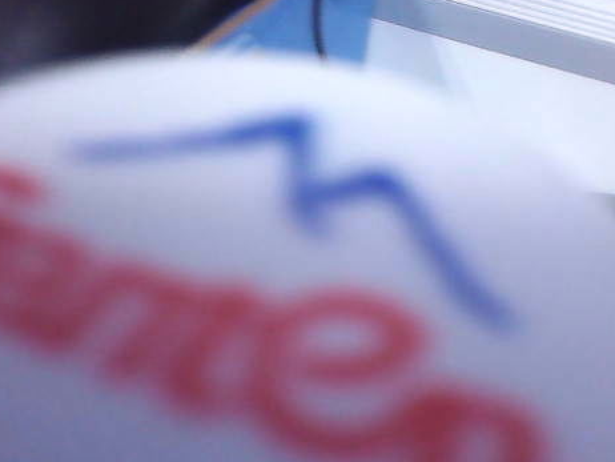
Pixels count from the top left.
farthest of pixel x=85, y=33 and pixel x=595, y=169 - pixel x=595, y=169
pixel x=136, y=44 camera distance - 16.0cm
farther from viewpoint pixel x=93, y=3 vs pixel x=510, y=27 - pixel x=510, y=27
pixel x=495, y=35 distance from viewpoint - 29.0cm
Euclidean distance pixel x=595, y=169 to pixel x=93, y=3 - 24.8cm
distance camera to pixel x=522, y=67 - 29.2cm
distance pixel x=522, y=67 to pixel x=495, y=35 - 2.1cm
